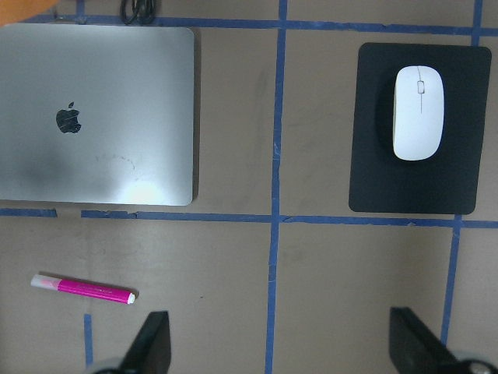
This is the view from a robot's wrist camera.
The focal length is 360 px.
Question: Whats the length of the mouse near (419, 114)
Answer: Estimated 11.0 centimetres.

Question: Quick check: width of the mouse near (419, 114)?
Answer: Looks like 5.9 centimetres.

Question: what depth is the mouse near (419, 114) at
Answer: Close to 42.0 centimetres.

